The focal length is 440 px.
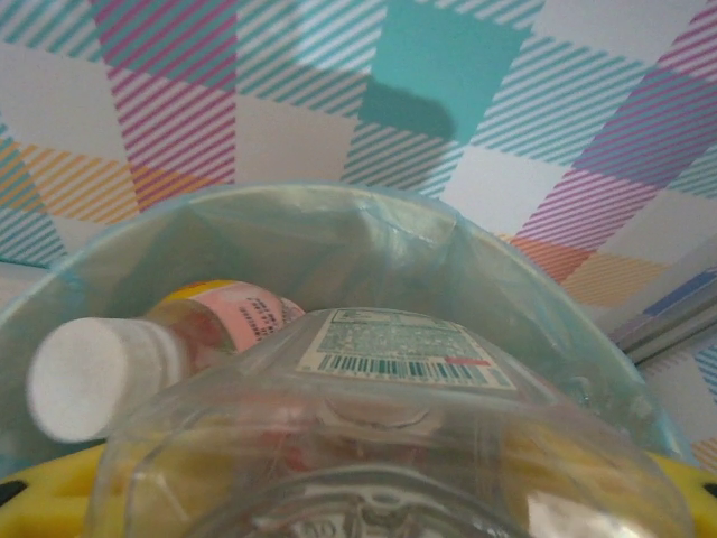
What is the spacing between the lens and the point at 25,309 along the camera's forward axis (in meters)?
0.145

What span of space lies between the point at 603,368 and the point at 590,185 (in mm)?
221

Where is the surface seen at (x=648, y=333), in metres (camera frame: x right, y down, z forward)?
(0.362, 0.077, 0.535)

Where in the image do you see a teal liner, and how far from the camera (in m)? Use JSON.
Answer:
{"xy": [336, 235], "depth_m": 0.230}

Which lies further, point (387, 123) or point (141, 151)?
point (141, 151)

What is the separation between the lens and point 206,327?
132 mm

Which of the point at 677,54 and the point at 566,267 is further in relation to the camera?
the point at 566,267

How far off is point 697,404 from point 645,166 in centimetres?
32.1

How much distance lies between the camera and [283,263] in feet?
0.796

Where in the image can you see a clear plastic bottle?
(392,415)

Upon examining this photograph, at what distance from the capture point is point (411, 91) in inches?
11.86

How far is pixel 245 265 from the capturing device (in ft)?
0.761

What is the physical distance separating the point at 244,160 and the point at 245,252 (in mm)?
159

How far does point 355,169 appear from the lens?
36.1 cm

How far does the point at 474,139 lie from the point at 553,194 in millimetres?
96

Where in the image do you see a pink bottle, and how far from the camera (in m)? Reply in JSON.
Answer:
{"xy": [213, 324], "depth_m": 0.134}

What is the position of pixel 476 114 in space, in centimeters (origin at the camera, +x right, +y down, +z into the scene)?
(8.8, -11.2, 31.4)

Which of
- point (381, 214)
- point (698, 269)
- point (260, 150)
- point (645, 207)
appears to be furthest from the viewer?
point (698, 269)

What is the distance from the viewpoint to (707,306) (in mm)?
470

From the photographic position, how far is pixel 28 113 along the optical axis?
32.8 centimetres
